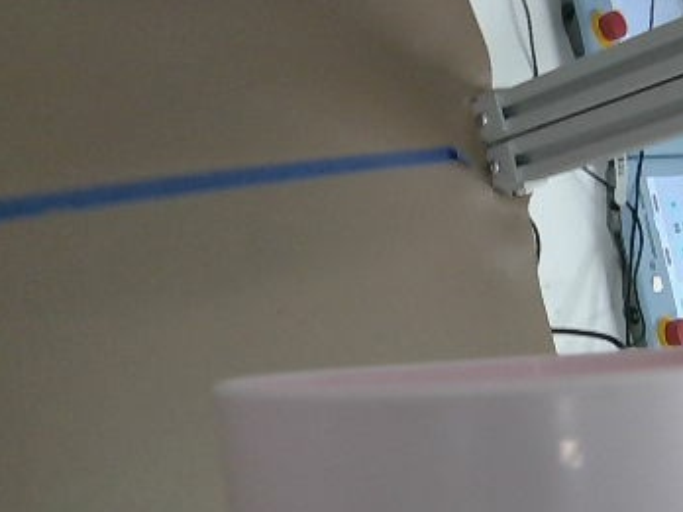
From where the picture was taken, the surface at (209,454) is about 17.1 in away.
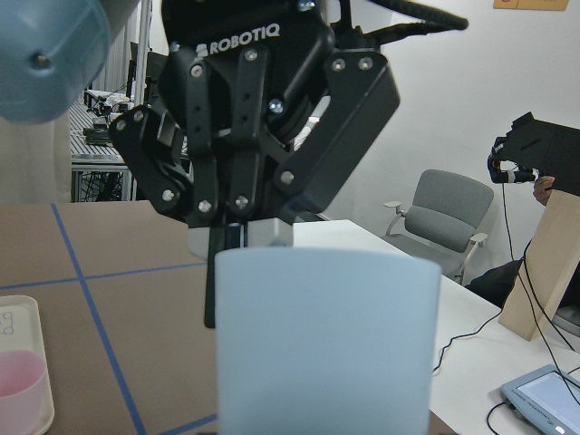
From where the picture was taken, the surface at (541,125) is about 41.8 in away.
